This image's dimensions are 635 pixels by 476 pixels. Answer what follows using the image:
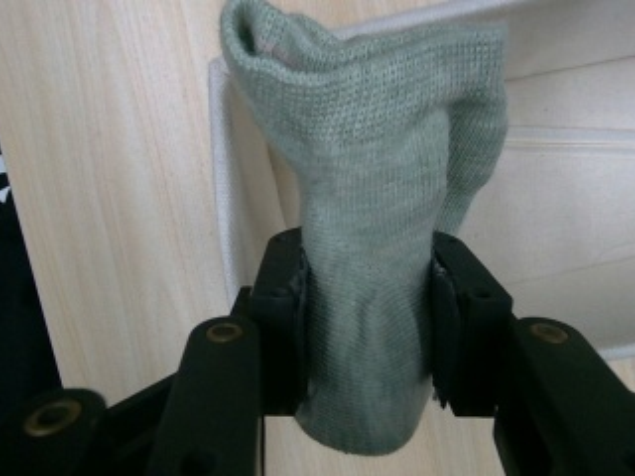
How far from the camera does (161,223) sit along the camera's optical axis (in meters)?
0.220

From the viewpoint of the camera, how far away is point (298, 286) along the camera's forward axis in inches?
3.10

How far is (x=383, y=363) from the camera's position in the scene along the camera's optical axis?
0.083 metres

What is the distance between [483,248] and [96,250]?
0.641 ft

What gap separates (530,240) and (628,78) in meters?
0.088

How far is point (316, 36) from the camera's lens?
2.92 inches

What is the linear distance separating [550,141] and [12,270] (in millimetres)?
321

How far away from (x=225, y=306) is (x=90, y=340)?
73 mm

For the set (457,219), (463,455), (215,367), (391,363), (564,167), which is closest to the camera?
(215,367)

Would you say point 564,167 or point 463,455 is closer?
point 564,167

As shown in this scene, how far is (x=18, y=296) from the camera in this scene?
0.272 m

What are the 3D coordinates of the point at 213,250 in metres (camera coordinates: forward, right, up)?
(0.221, -0.053, -0.007)

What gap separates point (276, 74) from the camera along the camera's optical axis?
0.069 meters

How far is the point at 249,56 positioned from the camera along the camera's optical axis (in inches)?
2.86

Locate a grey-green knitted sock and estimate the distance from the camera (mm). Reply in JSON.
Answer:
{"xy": [381, 179], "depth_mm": 76}

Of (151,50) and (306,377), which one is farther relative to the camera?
(151,50)

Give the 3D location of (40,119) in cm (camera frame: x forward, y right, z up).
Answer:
(21.6, -13.8, 5.9)

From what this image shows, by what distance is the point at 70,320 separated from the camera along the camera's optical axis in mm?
225
